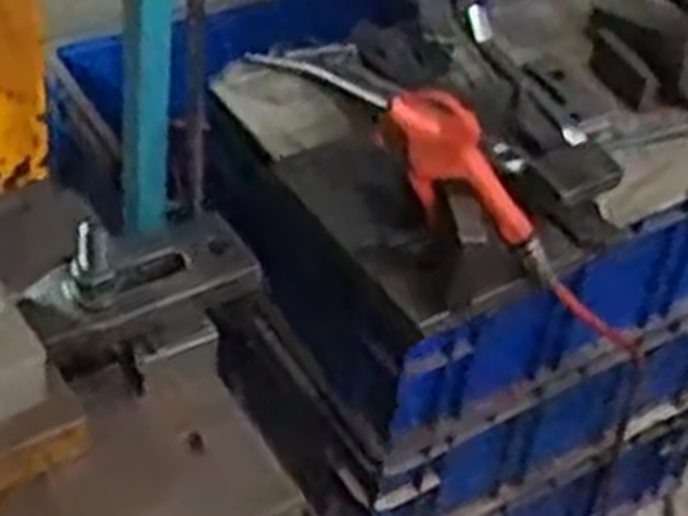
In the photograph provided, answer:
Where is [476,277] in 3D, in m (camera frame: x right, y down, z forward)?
(0.090, 0.013, 0.877)

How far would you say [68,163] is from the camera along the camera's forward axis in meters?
1.383

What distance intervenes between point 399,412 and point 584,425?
0.978 ft

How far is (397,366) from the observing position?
100.0 centimetres

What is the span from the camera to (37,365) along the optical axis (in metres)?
0.565

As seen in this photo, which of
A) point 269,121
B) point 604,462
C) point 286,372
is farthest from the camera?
point 604,462

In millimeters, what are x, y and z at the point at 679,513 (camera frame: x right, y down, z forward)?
(365, 277, 1414)

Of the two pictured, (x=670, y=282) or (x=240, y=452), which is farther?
(x=670, y=282)

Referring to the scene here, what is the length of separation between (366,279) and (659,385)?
0.446 meters

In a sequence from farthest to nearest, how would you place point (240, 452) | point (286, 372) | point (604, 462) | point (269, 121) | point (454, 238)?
point (604, 462) > point (286, 372) > point (269, 121) > point (454, 238) > point (240, 452)

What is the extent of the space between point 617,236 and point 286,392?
0.317m

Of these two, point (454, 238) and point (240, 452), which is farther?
point (454, 238)

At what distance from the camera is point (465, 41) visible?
110.4cm

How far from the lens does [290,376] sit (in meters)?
1.120

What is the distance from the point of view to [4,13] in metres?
0.381

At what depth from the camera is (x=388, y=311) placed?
3.086ft

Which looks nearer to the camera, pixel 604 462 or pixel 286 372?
pixel 286 372

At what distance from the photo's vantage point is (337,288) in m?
1.027

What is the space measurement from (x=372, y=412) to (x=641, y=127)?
335mm

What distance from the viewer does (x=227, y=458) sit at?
0.609m

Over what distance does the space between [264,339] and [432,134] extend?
1.114 feet

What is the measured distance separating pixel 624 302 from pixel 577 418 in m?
0.175

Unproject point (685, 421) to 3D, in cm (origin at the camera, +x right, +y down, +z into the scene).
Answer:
(36.0, 17.2, 136.7)
